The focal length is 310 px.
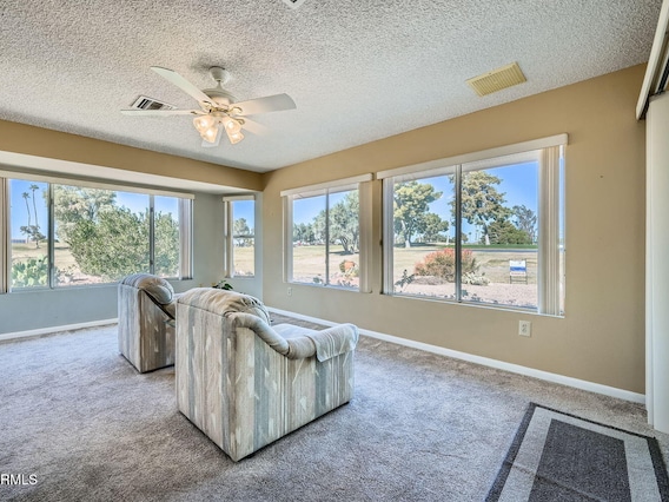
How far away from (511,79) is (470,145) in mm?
737

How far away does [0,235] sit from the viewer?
3922mm

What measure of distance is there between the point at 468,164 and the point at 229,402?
10.1 ft

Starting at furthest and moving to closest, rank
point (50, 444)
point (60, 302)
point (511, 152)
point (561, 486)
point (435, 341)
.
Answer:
point (60, 302) > point (435, 341) > point (511, 152) > point (50, 444) > point (561, 486)

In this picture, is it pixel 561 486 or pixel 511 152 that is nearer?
pixel 561 486

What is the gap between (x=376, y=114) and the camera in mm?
3220

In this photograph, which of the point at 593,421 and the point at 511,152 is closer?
the point at 593,421

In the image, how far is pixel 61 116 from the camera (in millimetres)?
3115

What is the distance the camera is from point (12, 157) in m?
3.48

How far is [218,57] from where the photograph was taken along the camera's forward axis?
218cm

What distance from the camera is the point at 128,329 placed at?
122 inches

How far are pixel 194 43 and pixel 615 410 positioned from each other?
3864mm

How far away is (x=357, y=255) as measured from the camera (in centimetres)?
437

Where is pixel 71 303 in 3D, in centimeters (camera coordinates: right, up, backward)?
(-376, -75, -440)

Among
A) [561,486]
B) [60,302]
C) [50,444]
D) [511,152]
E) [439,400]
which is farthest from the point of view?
[60,302]

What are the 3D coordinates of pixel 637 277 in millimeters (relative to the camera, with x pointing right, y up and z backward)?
(2304, -202, -2392)

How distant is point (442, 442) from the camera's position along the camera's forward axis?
192cm

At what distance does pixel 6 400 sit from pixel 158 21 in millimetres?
2961

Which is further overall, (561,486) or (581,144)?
(581,144)

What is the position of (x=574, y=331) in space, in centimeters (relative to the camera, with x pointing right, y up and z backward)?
(202, -68, -265)

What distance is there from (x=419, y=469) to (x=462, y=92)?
9.40ft

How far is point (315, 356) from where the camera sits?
206 cm

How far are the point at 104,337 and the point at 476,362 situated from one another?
4.50 meters
